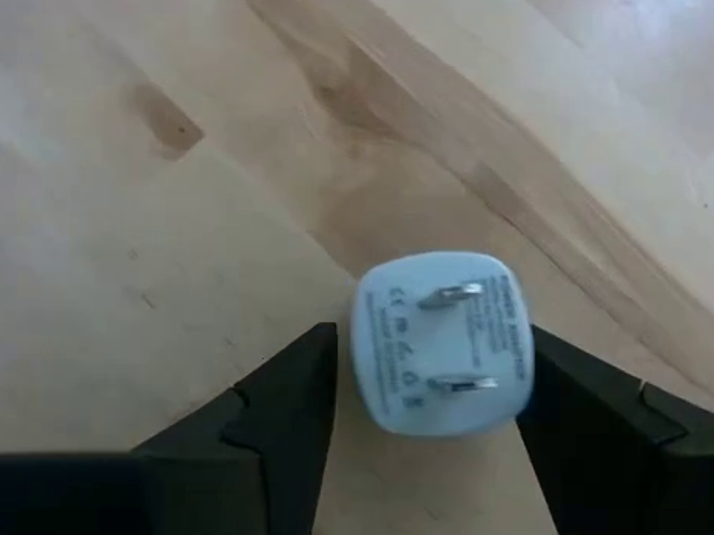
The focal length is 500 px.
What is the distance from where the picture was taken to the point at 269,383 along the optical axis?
7.7 centimetres

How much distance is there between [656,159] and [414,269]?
8.5 cm

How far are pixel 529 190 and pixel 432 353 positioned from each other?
0.06m

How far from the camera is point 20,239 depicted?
0.388 ft

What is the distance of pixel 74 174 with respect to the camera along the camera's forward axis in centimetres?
12.2

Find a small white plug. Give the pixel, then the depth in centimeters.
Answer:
[437,347], 8.4 centimeters

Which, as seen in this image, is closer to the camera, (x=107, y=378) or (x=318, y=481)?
(x=318, y=481)

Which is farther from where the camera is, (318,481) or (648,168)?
(648,168)

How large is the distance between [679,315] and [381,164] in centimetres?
8.4

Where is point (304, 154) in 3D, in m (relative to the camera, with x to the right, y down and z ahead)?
(-0.013, -0.028, 0.125)

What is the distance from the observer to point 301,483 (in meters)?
0.08

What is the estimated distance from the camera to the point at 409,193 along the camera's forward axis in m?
0.12

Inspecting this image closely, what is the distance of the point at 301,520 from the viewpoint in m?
0.08

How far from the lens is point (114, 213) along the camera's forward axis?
121mm

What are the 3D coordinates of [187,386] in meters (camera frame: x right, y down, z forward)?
(-0.038, 0.026, 0.114)

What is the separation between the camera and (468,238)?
0.12 m

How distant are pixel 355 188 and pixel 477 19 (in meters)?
0.06
